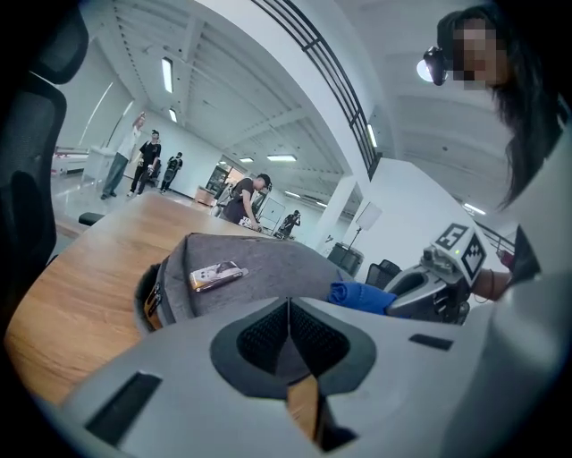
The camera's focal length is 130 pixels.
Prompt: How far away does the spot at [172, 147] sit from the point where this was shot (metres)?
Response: 3.370 metres

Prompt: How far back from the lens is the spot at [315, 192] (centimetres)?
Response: 460.7 centimetres

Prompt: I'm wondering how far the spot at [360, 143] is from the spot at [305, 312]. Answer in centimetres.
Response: 345.0 centimetres

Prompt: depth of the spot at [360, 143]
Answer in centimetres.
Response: 243.7 centimetres

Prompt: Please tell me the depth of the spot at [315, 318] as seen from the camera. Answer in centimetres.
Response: 7.4 centimetres

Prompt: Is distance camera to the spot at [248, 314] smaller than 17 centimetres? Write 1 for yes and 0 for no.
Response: 1

